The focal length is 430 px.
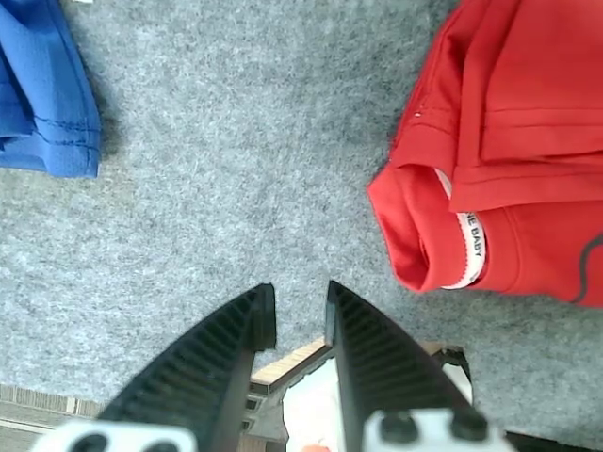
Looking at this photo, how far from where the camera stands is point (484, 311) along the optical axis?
0.625 feet

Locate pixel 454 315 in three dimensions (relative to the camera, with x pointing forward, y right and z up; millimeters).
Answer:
(191, 71, -41)

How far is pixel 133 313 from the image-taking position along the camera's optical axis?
0.569 ft

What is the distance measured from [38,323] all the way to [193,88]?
0.116 m

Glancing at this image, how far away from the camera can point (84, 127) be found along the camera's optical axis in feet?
0.393

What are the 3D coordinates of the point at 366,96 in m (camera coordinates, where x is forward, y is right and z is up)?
(0.136, 0.023, 0.040)

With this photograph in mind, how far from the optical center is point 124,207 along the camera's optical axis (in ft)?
0.488

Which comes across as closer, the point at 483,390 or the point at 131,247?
the point at 131,247

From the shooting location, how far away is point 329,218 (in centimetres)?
15.9

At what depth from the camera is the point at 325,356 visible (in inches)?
7.71

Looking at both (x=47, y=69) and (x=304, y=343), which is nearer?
(x=47, y=69)

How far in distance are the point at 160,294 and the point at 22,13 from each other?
0.339 ft

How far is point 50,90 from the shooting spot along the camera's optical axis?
0.112m

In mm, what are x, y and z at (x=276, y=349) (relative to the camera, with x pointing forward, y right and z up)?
(197, -8, -58)

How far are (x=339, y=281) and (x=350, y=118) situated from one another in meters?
0.068

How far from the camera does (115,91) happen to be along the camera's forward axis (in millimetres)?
128

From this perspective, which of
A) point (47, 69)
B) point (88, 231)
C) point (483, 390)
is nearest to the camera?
point (47, 69)

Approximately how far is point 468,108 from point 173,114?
89 mm

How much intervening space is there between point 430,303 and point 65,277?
147mm

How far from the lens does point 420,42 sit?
12.9 centimetres

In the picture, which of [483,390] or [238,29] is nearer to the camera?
[238,29]

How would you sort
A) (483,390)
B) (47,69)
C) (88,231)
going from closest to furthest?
(47,69)
(88,231)
(483,390)

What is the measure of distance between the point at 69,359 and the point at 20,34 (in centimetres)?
13.2
